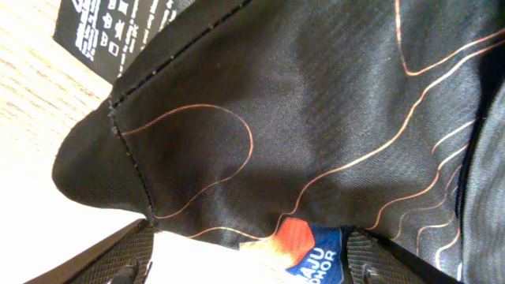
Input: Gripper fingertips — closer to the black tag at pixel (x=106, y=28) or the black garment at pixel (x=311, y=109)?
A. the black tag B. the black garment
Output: B. the black garment
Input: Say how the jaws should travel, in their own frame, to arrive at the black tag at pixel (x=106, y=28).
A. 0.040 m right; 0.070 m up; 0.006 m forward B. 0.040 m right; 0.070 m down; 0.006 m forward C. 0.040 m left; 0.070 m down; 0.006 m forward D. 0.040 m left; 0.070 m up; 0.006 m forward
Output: D. 0.040 m left; 0.070 m up; 0.006 m forward
